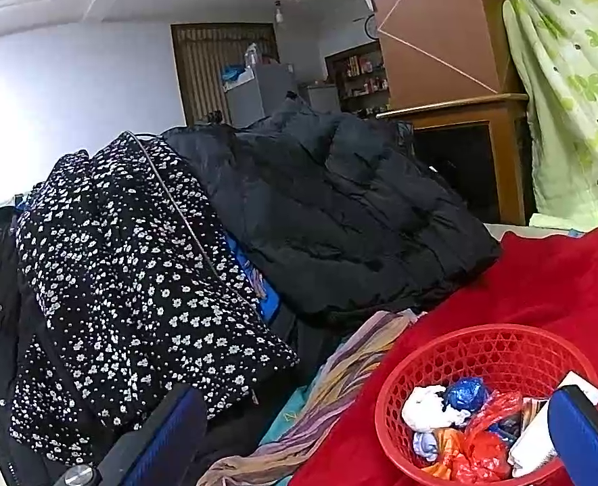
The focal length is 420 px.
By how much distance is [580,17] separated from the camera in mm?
919

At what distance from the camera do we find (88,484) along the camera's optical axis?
71 millimetres

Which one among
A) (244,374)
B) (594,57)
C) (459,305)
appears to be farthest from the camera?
(594,57)

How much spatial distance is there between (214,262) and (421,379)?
13.22 inches

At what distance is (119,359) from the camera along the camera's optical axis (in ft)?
1.671

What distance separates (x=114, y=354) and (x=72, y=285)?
0.394 ft

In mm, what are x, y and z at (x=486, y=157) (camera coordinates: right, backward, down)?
(543, -1117, -261)

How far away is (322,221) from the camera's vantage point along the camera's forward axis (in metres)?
0.708

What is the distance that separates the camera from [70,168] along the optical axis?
0.663 meters

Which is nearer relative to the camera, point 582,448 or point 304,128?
point 582,448

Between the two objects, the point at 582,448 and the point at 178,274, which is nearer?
the point at 582,448

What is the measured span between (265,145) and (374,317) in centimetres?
45.6

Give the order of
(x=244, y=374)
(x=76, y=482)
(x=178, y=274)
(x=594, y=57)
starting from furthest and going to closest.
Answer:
(x=594, y=57) → (x=178, y=274) → (x=244, y=374) → (x=76, y=482)

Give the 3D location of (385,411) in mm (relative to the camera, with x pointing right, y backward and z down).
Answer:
(90, -415, 181)

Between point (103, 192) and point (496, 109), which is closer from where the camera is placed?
point (103, 192)

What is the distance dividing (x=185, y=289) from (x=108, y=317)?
120mm

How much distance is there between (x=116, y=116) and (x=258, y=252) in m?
3.899

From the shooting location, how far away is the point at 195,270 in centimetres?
57.9

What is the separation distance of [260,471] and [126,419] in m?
0.191

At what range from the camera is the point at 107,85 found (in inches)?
147.38

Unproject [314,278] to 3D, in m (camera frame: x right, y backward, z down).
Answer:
(0.023, -0.622, 0.053)

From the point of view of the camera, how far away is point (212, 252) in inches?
24.26

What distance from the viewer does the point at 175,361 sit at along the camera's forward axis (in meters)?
0.501
